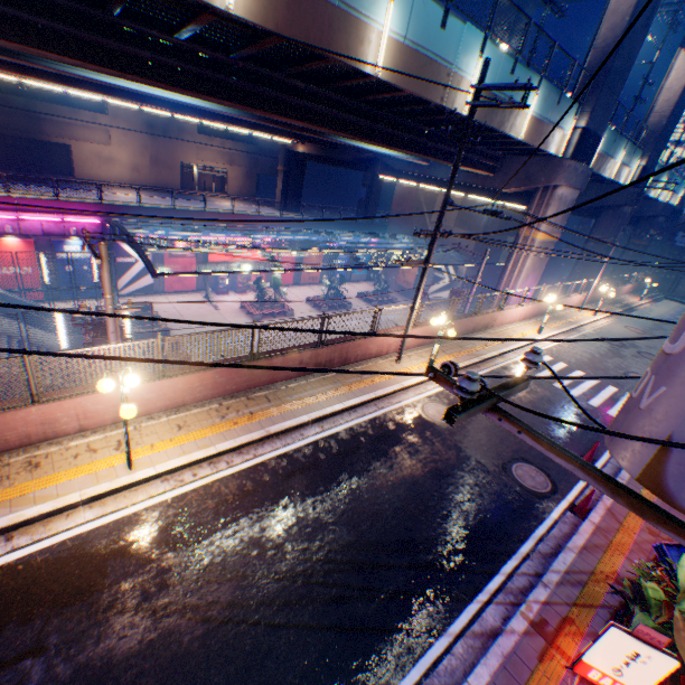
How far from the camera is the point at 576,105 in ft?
65.2

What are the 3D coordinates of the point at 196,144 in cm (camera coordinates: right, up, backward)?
(-1867, 2515, -4552)

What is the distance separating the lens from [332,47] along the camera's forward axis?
10313mm

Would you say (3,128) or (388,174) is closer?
(388,174)

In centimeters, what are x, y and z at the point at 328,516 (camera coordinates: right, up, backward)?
(-32, -385, -788)

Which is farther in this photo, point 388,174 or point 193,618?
point 388,174

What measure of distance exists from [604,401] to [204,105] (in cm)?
2217

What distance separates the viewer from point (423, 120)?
16.7 meters

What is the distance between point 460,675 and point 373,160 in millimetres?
35223

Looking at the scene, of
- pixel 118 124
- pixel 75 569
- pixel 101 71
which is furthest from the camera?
pixel 118 124

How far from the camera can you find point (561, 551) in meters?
8.00

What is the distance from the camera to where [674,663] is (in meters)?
4.78

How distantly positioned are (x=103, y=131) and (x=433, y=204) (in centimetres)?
3737

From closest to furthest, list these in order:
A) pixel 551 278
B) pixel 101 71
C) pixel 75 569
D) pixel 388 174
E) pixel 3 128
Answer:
pixel 75 569 → pixel 101 71 → pixel 388 174 → pixel 3 128 → pixel 551 278

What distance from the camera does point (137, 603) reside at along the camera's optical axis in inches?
226

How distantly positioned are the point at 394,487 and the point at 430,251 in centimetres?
787

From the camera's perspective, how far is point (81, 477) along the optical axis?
7317 millimetres

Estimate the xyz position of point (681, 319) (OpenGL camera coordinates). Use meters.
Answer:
(1.57, 0.11, -1.69)

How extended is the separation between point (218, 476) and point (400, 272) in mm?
37745

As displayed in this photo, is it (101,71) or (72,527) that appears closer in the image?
(72,527)

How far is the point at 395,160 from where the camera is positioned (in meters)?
29.5

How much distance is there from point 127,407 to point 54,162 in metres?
47.9

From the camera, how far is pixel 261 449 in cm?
924
